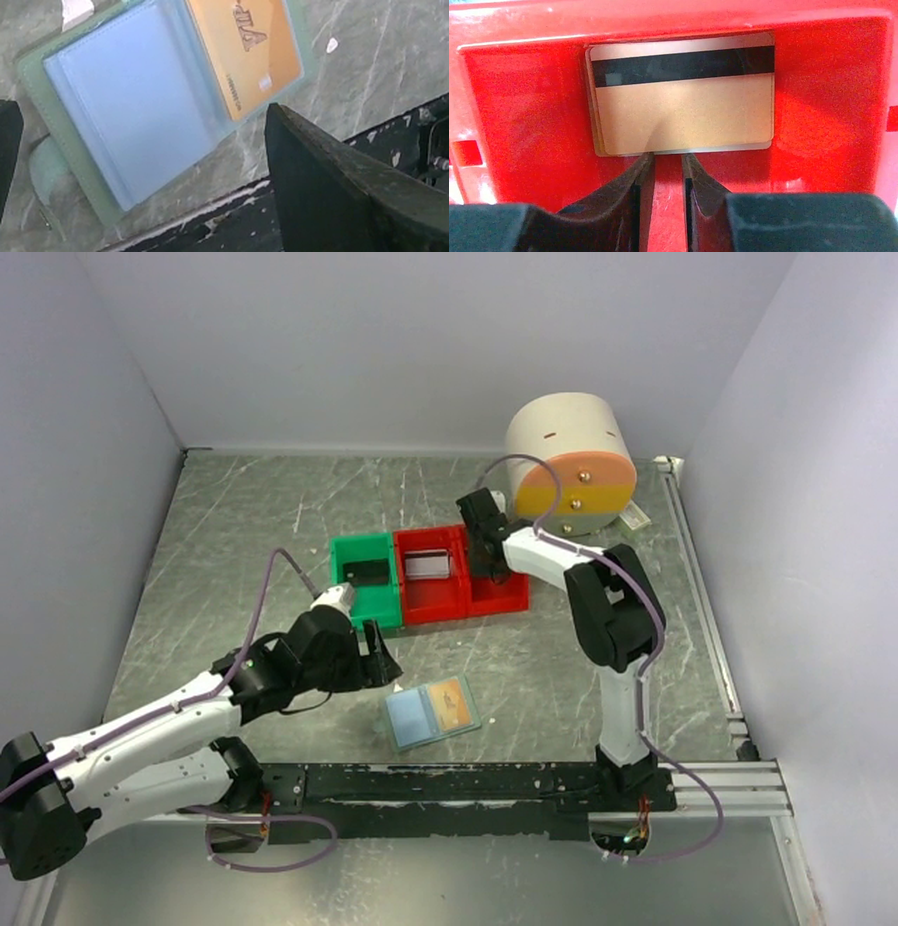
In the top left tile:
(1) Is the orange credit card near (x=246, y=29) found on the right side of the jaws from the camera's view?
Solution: yes
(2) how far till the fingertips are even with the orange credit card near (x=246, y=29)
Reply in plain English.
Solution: To be level with the orange credit card near (x=246, y=29), the gripper must still advance 10.9 centimeters.
